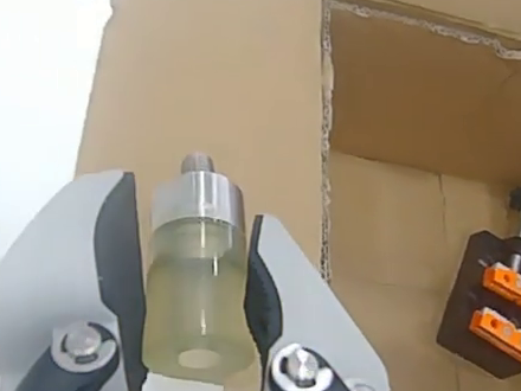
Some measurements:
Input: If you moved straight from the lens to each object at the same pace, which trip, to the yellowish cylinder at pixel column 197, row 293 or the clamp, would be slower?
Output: The clamp.
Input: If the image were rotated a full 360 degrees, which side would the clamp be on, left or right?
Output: Right.
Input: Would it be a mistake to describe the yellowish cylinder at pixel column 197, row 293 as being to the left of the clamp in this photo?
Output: No.
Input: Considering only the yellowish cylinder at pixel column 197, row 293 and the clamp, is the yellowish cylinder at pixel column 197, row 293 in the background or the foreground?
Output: The foreground.
